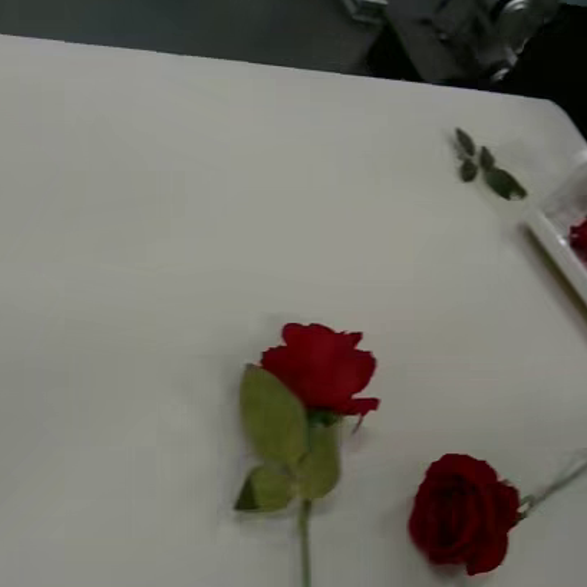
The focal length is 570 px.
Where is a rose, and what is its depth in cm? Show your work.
Position in the image: (457, 508)
Edge pixels: (446, 563), (484, 462)
Size in the image = sqrt((484 - 446)^2 + (563 - 462)^2) = 108 px
Actual size: about 8.1 cm
Depth = focal length * actual size / size in the image = 570 * 8.1 / 108 = 42.8 cm
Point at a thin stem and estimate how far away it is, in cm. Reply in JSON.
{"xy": [303, 521], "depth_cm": 39.7}
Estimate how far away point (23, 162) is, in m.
0.404
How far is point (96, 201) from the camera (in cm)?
42.3
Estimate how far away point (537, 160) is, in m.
0.936
